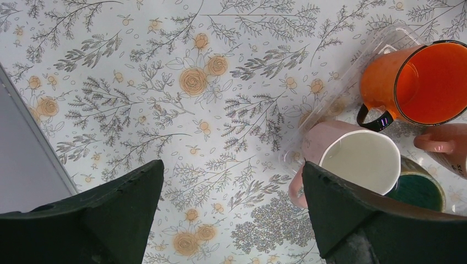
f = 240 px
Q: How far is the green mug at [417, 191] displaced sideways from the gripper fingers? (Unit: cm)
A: 23.7 centimeters to the right
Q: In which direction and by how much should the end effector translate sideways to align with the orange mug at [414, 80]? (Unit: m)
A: 0.244 meters to the right
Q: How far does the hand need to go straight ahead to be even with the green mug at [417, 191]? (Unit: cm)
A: About 5.6 centimeters
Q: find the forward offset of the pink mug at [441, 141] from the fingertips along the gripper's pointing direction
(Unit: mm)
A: About 89 millimeters
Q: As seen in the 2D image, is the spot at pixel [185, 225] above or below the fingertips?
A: Below
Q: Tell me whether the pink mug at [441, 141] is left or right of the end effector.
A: Right
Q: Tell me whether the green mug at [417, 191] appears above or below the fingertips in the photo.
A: Below
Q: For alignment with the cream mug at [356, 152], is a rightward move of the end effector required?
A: Yes
